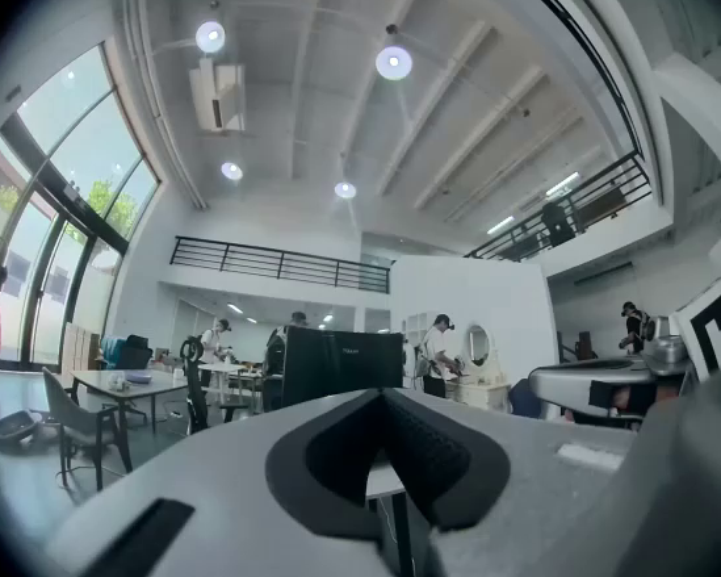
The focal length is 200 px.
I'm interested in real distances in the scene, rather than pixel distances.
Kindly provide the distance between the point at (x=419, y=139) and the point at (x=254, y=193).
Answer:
around 4.98 m
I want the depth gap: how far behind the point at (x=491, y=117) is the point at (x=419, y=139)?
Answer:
around 1.19 m
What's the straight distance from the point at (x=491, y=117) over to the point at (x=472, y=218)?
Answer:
around 3.78 m
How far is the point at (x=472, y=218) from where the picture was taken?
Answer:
around 6.54 m
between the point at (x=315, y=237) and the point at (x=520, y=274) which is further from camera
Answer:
the point at (x=315, y=237)
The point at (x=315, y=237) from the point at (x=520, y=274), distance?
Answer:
around 5.05 m
